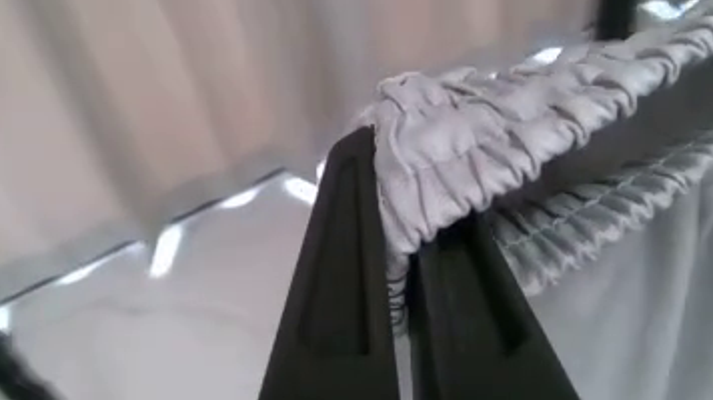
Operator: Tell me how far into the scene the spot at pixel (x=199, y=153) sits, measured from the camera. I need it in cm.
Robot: 145.1 cm
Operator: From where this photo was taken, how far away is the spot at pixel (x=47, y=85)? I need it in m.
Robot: 1.138 m
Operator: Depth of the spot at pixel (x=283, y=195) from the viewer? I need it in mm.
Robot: 1581 mm
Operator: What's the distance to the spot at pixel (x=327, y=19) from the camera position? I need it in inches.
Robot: 52.9 in
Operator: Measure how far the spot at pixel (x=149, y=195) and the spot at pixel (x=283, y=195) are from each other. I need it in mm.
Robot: 323 mm
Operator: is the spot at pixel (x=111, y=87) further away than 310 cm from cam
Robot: no
